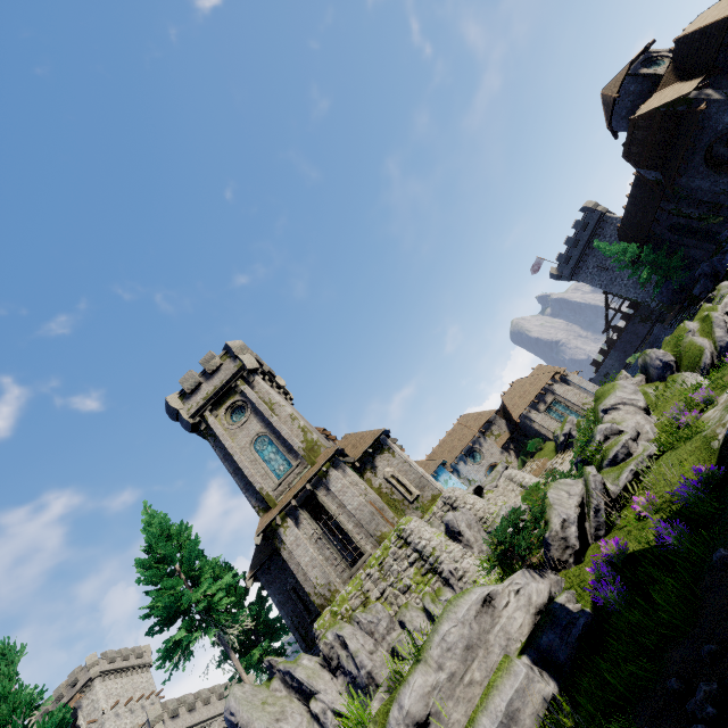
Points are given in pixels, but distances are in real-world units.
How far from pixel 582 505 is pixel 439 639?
6.19 metres

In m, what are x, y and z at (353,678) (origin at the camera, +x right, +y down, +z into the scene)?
(-0.43, 12.38, 14.33)

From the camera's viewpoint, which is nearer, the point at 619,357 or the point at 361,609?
the point at 361,609

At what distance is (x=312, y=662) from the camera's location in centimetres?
1642

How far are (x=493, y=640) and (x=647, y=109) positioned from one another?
35735 mm

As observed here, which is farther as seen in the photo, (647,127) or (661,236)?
(661,236)

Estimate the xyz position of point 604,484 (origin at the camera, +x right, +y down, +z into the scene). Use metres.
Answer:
(7.13, 3.56, 10.79)

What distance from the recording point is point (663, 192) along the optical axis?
105ft

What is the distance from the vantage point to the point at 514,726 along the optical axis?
6.32 metres

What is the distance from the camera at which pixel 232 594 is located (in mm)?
23359

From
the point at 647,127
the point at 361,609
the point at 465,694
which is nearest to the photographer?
the point at 465,694

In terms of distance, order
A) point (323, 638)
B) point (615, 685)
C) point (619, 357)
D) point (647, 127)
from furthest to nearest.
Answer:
point (619, 357) → point (647, 127) → point (323, 638) → point (615, 685)

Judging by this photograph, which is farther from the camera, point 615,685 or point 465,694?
point 465,694

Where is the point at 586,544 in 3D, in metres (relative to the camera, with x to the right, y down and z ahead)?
(6.37, 5.17, 10.43)

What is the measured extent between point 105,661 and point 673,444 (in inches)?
3068

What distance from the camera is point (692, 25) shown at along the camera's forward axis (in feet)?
84.4

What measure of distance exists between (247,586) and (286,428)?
994 cm

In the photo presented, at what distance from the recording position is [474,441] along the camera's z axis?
135ft

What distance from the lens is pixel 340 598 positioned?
1819cm

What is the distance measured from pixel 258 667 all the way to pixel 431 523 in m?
13.5

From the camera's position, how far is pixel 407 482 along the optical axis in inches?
922

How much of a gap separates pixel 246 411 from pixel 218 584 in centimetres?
1100

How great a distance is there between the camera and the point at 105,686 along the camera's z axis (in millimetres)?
52656
